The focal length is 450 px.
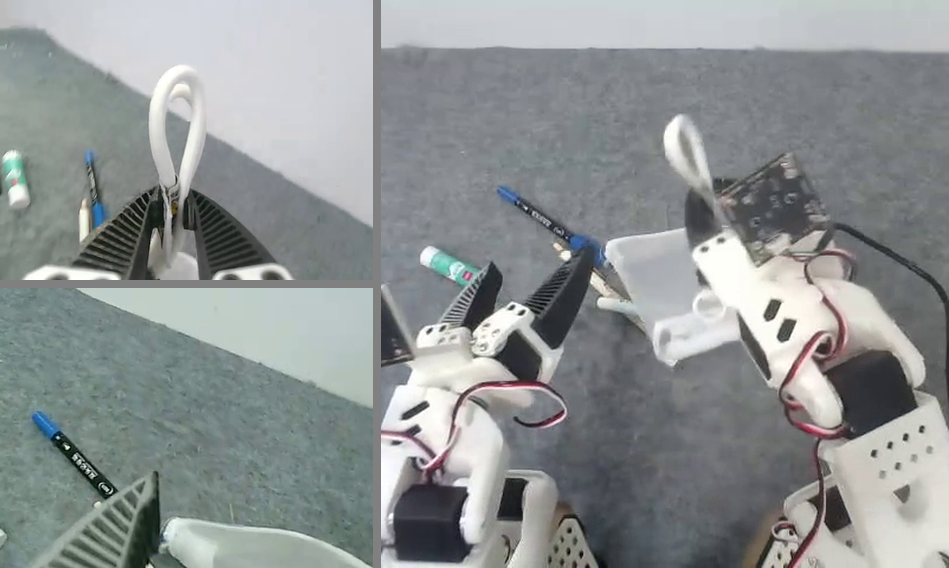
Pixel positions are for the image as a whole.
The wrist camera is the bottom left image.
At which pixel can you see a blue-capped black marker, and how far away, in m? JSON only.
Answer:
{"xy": [74, 457], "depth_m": 0.347}

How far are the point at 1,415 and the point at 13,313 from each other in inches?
5.31

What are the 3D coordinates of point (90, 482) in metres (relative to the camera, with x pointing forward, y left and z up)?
(0.342, 0.072, -0.041)

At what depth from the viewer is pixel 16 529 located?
299 mm

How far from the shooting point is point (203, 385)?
1.572 feet

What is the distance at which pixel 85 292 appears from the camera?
1.685 feet

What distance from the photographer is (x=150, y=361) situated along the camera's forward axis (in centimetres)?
47.3

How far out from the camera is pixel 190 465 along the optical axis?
39.3cm

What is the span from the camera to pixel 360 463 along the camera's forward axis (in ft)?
1.617

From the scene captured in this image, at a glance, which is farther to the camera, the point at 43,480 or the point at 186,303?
the point at 186,303

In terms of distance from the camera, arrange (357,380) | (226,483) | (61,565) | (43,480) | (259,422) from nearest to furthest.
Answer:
(61,565) → (43,480) → (226,483) → (259,422) → (357,380)

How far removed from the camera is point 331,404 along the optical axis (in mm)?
559

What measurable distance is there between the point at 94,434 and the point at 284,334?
273 mm

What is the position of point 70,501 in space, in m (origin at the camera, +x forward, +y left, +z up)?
(0.327, 0.083, -0.053)

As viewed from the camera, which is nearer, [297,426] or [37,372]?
[37,372]

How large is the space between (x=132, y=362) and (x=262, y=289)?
0.553 feet

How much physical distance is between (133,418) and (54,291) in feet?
0.616

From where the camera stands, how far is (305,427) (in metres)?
0.500
